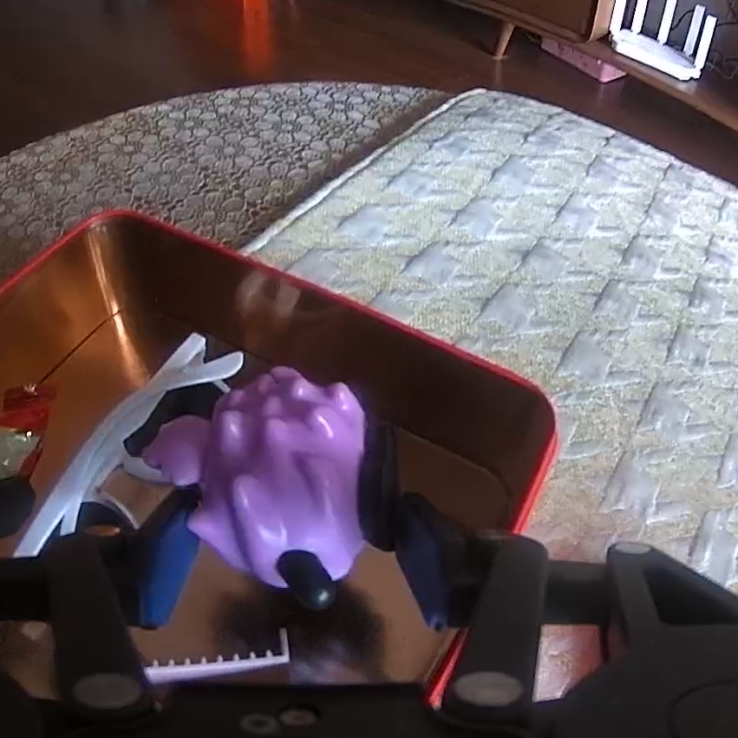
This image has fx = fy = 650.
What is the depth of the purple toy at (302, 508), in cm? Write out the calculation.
Physical span: about 4.6 cm
Endpoints: (227, 395), (346, 574)
Span in pixels = sqrt((346 - 227)^2 + (574 - 395)^2) = 215 px
Depth = focal length * physical span / span in pixels = 650 * 4.6 / 215 = 13.9 cm
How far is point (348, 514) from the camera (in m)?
0.127
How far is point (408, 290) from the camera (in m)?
0.299
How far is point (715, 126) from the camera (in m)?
1.393
